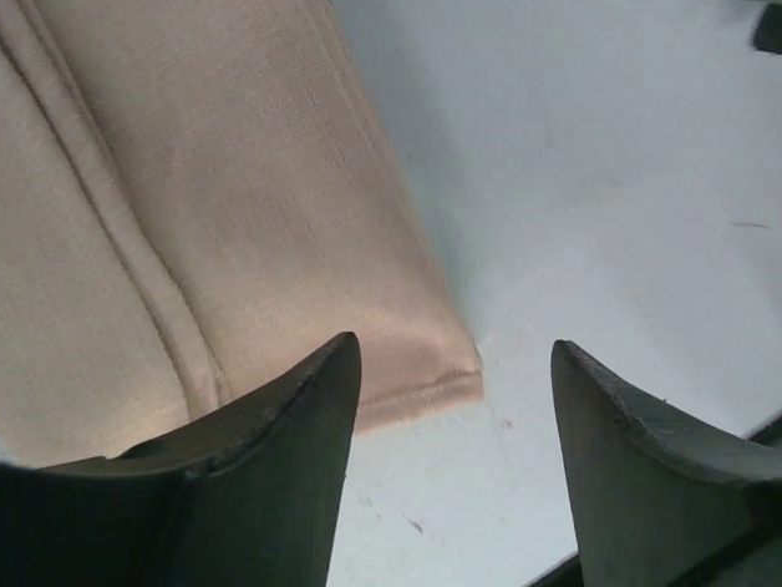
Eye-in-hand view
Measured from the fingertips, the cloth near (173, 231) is 0.106 m away.
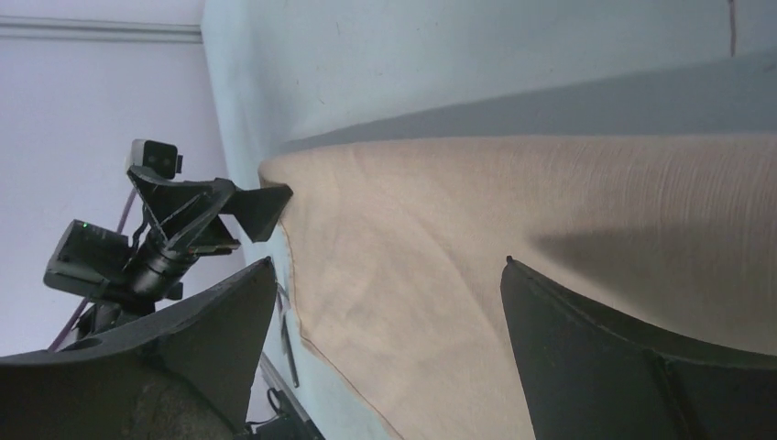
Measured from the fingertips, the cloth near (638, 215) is 0.087 m away.
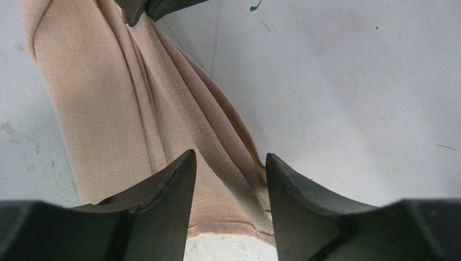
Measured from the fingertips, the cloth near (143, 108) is 0.091 m away.
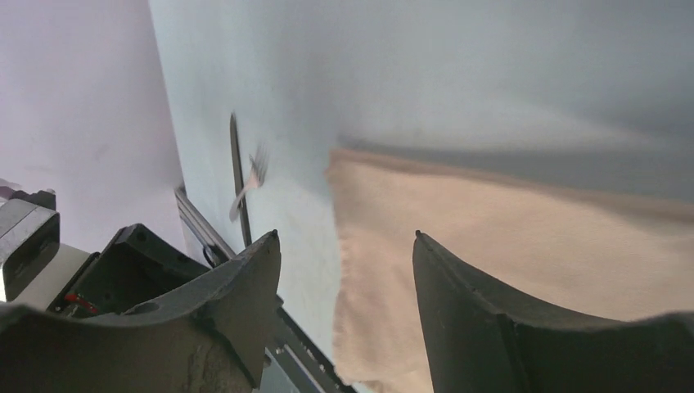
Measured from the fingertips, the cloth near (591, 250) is 0.116 m away.
